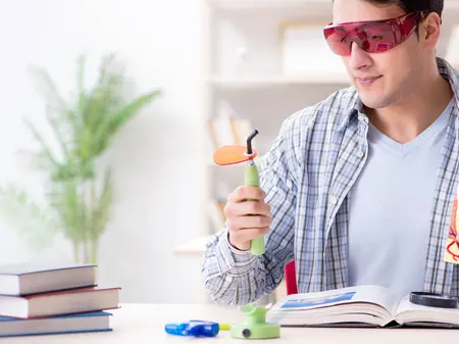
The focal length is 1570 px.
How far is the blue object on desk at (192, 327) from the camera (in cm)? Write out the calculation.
Opposite edges: (164, 328), (219, 328)
Actual size ≈ 7.8 cm
Size in pixels = 219 - 164 = 55 px
Depth = focal length * actual size / size in pixels = 1570 * 7.8 / 55 = 222.7 cm
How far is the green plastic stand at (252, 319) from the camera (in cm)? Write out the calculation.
Opposite edges: (231, 327), (280, 327)
Actual size ≈ 6.8 cm
Size in pixels = 280 - 231 = 49 px
Depth = focal length * actual size / size in pixels = 1570 * 6.8 / 49 = 217.9 cm
